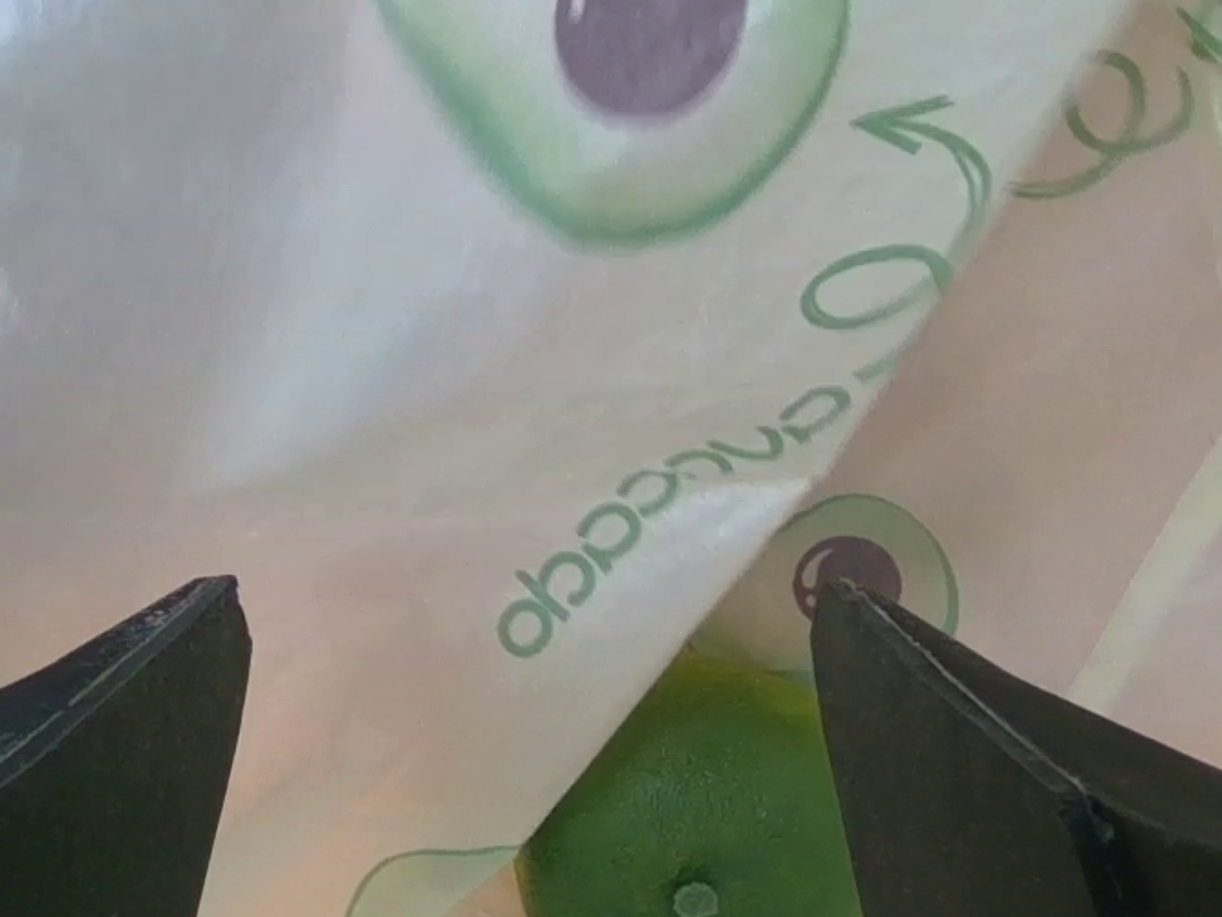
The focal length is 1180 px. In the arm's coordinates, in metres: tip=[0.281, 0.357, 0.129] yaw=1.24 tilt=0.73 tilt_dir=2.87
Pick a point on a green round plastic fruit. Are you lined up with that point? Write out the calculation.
Green round plastic fruit: pixel (683, 864)
Where the gripper would land if lowered straight down: (540, 568)
Error right in the image ~ 0.020 m
Error up in the image ~ -0.047 m
Image right, in the arm's axes = (cos(yaw), sin(yaw)) = (cos(1.24), sin(1.24)) = (0.325, 0.946)
Image up, in the arm's axes = (-sin(yaw), cos(yaw)) = (-0.946, 0.325)
Move = error right * image right + error up * image up = 0.020 * (0.325, 0.946) + (-0.047) * (-0.946, 0.325) = (0.051, 0.004) m
Goal = tip + move = (0.281, 0.357) + (0.051, 0.004) = (0.332, 0.361) m
Distance to move = sqrt(0.051**2 + 0.004**2) = 0.051 m
Lined up (within 0.02 m)? 0.051 >= 0.02, so no
